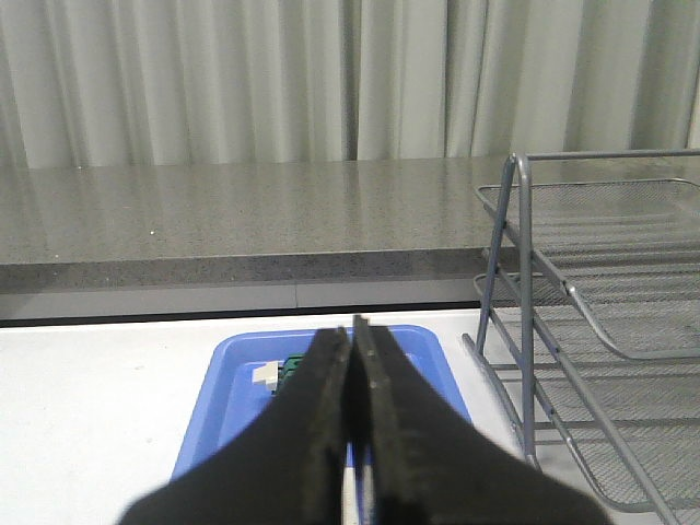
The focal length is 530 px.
measured depth of pixel x=147, y=427: 54.4 cm.
pixel x=639, y=84 z-depth: 124.9 cm.
sensor-to-pixel x=210, y=439 distance: 50.4 cm.
pixel x=129, y=67 → pixel x=147, y=427 length: 92.0 cm.
pixel x=129, y=67 depth: 120.5 cm.
